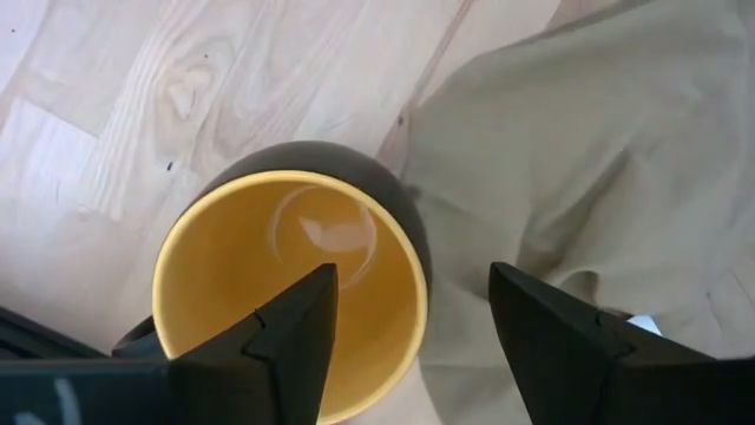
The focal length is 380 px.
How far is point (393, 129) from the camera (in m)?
0.215
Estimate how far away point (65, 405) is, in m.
0.036
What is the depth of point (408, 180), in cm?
20.7
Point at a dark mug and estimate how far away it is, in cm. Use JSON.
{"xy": [304, 207], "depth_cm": 21.0}
